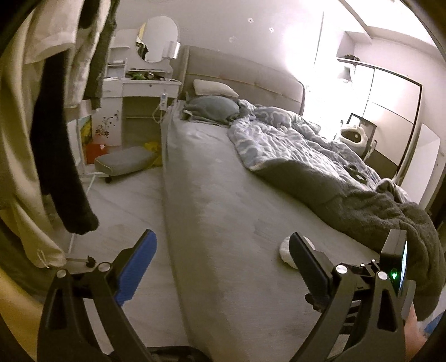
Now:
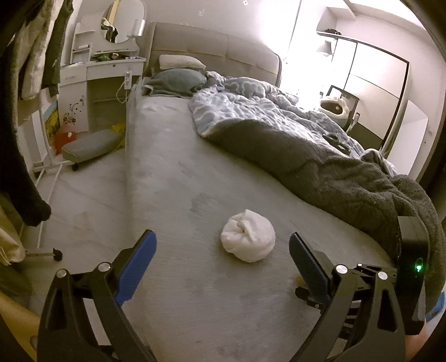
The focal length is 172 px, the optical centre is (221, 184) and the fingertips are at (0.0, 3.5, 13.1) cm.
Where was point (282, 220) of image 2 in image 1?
[318, 243]
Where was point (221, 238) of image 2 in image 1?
[280, 252]
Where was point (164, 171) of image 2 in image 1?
[226, 200]
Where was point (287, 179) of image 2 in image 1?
[319, 210]
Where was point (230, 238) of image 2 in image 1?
[288, 252]
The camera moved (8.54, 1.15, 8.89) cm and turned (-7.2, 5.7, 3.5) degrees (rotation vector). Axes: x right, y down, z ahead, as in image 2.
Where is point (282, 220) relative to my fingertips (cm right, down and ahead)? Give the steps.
Match in image 1: (318, 243)
Lens distortion: too large to triangulate
Depth ≈ 28.1 cm
Right of the camera ≈ 10.7 cm
Down from the camera ≈ 6.3 cm
Offset = (right, down, depth) − fingertips = (10.7, 6.3, 28.1) − (0.0, 3.5, 13.1) = (10.7, 2.8, 15.0) cm
Would closing now pinch that exact spot? no
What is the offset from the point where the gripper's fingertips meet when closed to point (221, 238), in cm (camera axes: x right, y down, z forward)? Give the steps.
Match in image 1: (280, 252)
Lens distortion: too large to triangulate
Depth ≈ 21.5 cm
Right of the camera ≈ 0.0 cm
Down from the camera ≈ 7.0 cm
Offset = (right, down, depth) − fingertips = (0.0, 7.0, 21.5) − (0.0, 3.5, 13.1) = (0.0, 3.5, 8.4) cm
Would closing now pinch that exact spot? no
